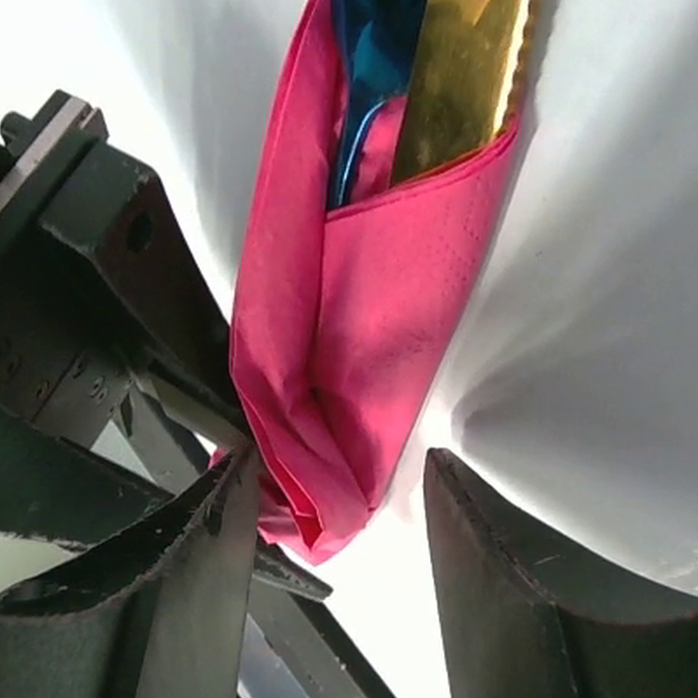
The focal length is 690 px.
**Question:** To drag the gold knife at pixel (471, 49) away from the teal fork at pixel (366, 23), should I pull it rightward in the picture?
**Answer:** Yes

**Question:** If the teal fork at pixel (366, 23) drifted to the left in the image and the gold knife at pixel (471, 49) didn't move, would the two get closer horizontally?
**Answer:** No

